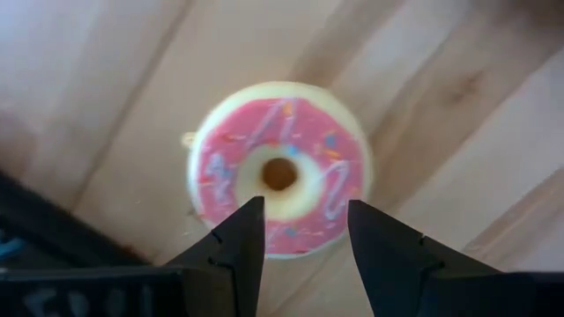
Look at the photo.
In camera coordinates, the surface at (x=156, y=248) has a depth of 0.183 meters.
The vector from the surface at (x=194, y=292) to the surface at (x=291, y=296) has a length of 0.167 meters.
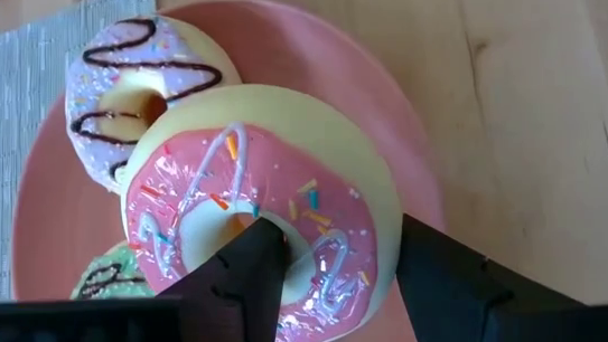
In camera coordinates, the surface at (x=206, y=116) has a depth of 0.084 meters.
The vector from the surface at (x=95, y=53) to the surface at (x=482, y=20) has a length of 0.164 meters.
